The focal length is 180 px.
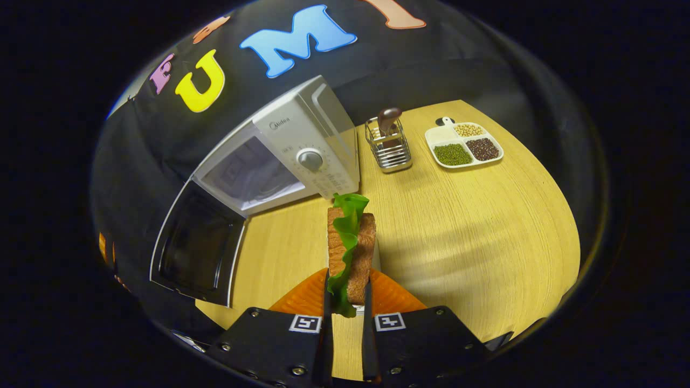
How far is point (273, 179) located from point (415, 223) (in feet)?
1.391

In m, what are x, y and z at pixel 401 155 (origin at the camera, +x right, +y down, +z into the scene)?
(0.111, -0.096, 0.328)

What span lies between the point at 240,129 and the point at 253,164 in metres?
0.319

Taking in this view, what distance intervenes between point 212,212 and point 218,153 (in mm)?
226

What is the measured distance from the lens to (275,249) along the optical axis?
38.5 centimetres

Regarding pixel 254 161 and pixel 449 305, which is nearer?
pixel 449 305

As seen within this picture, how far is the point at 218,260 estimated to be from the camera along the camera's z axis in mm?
351

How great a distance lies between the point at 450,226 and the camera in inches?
9.28

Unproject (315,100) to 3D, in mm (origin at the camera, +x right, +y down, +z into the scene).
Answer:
(-54, -195, 259)

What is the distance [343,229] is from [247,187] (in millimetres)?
535

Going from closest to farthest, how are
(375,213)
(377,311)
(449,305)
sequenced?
1. (377,311)
2. (449,305)
3. (375,213)

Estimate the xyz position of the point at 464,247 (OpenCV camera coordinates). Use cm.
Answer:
(17.7, 8.5, 20.2)

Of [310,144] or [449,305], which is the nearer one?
[449,305]

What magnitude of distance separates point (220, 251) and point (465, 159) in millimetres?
654

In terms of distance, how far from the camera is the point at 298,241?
0.366 meters

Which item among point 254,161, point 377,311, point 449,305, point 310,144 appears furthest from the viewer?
point 254,161

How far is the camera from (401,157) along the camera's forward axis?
33.0 centimetres

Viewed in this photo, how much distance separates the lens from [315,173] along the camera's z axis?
0.312 meters

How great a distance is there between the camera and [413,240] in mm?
255

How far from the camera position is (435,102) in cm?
45.4

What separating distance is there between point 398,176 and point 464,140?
181 millimetres

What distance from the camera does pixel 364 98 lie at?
48.0cm
